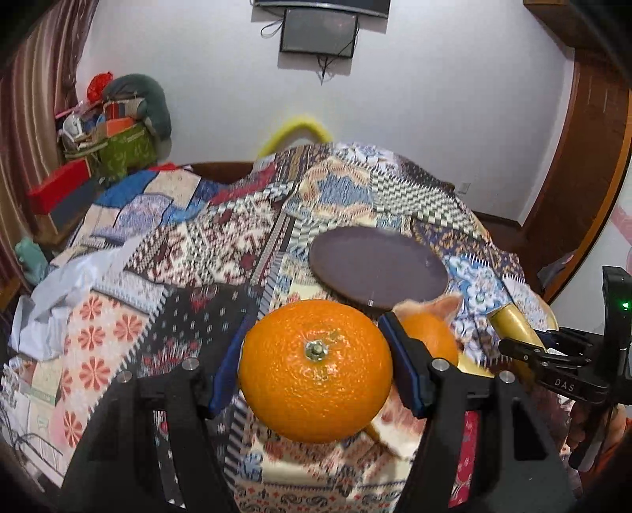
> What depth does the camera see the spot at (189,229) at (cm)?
Roughly 33.0 centimeters.
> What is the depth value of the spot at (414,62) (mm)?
Roughly 1019 millimeters.
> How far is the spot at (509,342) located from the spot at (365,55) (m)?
Roughly 1.486 meters.
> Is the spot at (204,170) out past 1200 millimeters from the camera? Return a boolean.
False
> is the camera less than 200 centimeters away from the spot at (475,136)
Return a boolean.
True
